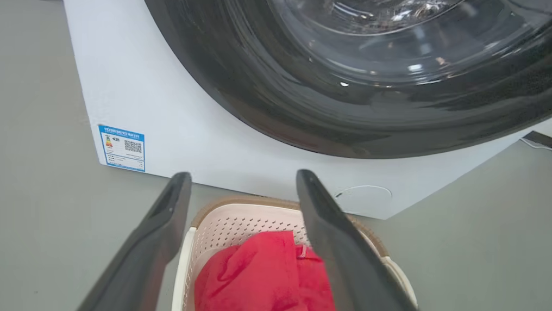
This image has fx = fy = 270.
depth reading for the spot at pixel x=424, y=131: 36 cm
distant one of the spot at pixel x=172, y=12, the spot at pixel x=481, y=289: The spot at pixel x=481, y=289
more remote of the spot at pixel x=274, y=53 and the spot at pixel x=8, y=78: The spot at pixel x=8, y=78
the spot at pixel x=232, y=20 distance from lens: 26 cm
the spot at pixel x=276, y=121 depth value: 33 cm
point-to-point distance the spot at pixel x=172, y=12–the spot at pixel x=481, y=289: 92 cm
